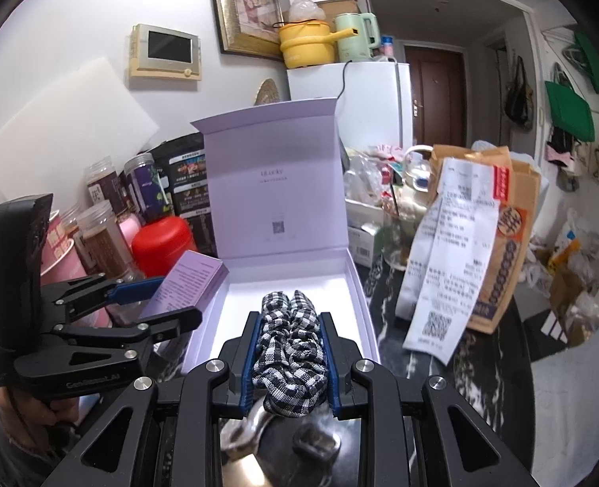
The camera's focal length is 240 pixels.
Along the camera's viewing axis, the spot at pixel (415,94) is 2.820 meters out.
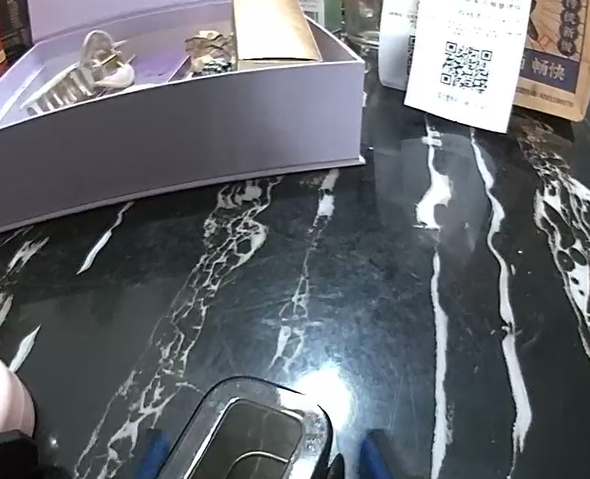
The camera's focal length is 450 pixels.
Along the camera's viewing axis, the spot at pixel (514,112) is 0.312 meters out.
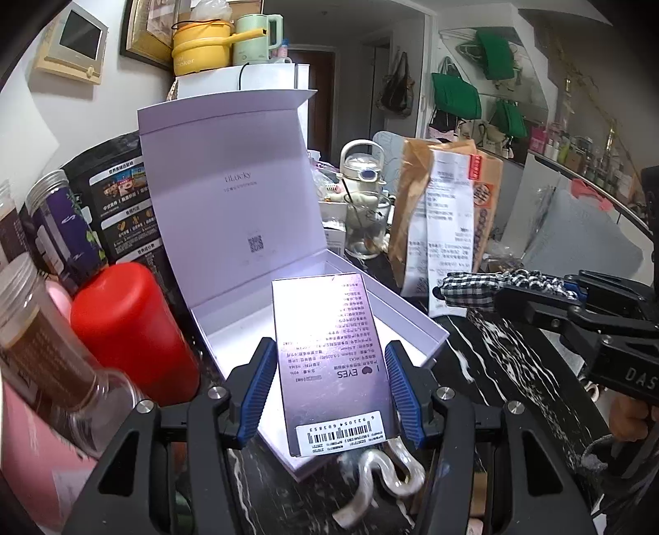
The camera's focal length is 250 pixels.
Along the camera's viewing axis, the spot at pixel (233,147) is 0.270 meters out.
